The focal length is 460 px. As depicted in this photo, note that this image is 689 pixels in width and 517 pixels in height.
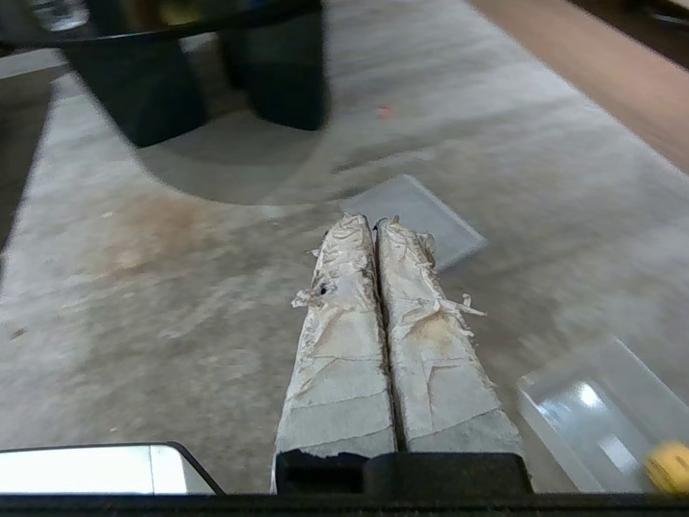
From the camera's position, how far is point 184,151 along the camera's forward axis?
128.5 cm

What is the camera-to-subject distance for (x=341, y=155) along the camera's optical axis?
1199mm

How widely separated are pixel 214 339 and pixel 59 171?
2.657ft

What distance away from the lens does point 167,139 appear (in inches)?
52.30

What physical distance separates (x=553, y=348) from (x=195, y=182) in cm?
91.7

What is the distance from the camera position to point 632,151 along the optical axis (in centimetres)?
110.7

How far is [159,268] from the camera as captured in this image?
3.286 feet

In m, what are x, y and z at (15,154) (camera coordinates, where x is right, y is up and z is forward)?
(-1.003, 0.316, 1.364)

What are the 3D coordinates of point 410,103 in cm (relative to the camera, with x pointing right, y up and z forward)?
(18.7, 44.8, 133.1)

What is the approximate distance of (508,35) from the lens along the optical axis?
1.545m

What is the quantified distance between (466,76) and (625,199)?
0.628 meters

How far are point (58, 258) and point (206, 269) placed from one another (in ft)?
1.238

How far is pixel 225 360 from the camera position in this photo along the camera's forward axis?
2.752 feet

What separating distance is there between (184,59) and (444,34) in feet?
2.966

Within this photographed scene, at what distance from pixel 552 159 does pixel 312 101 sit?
0.613 meters

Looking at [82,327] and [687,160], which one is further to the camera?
[687,160]

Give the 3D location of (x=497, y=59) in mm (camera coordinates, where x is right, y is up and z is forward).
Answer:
(476, 623, 1451)

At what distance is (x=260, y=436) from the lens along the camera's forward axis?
0.743 metres

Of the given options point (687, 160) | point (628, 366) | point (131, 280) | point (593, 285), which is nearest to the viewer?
point (628, 366)

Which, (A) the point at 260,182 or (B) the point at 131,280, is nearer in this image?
(B) the point at 131,280

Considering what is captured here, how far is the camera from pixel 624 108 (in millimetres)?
1229

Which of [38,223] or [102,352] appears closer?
[102,352]

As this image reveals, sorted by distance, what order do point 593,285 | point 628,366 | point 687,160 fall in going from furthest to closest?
point 687,160
point 593,285
point 628,366
